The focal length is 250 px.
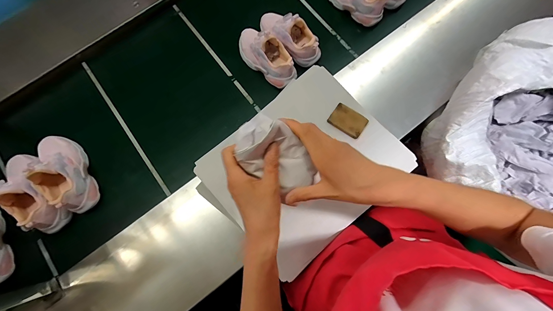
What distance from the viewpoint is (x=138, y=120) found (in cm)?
67.7

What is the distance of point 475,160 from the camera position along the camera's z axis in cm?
51.5

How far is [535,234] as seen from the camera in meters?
0.26

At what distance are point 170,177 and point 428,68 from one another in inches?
28.87

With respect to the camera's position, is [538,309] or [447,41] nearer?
[538,309]

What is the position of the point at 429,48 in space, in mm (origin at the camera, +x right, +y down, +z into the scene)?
(405, -283, 656)

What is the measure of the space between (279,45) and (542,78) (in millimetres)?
560

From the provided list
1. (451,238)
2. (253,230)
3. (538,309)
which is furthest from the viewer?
(451,238)

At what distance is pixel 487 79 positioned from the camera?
508 mm

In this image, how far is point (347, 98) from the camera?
0.54 metres

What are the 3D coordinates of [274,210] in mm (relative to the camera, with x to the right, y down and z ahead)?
(-2, 66, 299)

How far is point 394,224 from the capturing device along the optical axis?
0.42 m

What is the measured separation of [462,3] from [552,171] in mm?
504

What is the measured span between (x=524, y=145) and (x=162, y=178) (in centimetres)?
94.7

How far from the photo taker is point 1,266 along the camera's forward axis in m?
0.57

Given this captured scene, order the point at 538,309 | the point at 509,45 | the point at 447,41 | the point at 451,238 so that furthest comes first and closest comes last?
the point at 447,41 > the point at 509,45 > the point at 451,238 > the point at 538,309

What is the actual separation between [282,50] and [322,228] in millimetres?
446

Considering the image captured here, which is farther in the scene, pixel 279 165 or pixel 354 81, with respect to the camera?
pixel 354 81

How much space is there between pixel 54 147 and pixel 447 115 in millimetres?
954

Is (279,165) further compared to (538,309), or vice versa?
(279,165)

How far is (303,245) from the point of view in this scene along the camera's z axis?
486 millimetres

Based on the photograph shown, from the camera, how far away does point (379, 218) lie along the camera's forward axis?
0.44 meters

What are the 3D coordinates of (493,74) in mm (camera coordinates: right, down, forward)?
(443, -166, 506)
